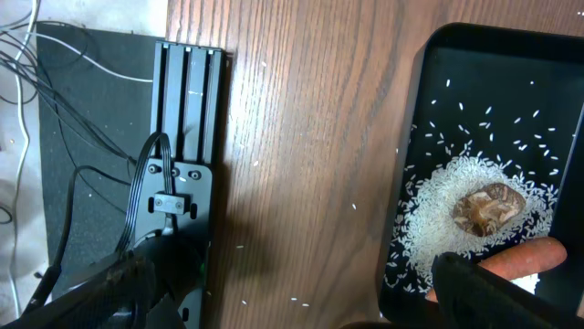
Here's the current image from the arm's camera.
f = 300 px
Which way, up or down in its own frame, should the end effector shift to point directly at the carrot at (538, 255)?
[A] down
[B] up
A

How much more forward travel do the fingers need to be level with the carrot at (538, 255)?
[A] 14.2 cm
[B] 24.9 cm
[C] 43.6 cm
A

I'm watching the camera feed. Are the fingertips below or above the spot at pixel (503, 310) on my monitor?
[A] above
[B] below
A

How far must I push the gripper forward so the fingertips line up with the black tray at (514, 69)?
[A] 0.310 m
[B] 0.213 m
B

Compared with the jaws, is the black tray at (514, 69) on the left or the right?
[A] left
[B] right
B

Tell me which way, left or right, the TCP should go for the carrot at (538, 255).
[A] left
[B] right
B

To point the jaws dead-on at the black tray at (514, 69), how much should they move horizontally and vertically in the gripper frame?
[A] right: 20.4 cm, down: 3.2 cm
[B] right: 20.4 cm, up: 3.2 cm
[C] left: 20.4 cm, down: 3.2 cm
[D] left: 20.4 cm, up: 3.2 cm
B

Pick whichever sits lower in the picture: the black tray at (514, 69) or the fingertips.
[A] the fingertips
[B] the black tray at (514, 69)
A

